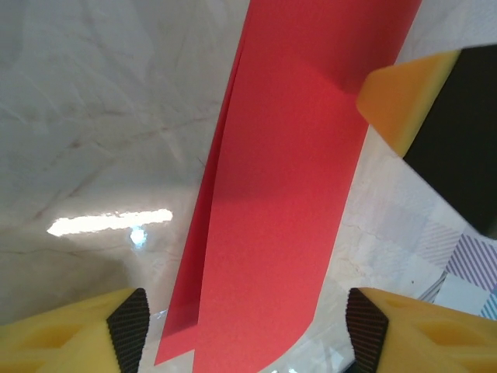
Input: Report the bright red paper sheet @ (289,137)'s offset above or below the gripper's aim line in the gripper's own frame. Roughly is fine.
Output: up: 0.04 metres
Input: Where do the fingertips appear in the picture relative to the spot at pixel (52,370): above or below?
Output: above
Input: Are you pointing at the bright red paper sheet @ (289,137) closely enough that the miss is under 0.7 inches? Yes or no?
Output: no
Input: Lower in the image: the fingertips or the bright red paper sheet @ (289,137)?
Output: the fingertips
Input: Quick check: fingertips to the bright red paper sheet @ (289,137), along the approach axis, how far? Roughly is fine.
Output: 0.05 metres
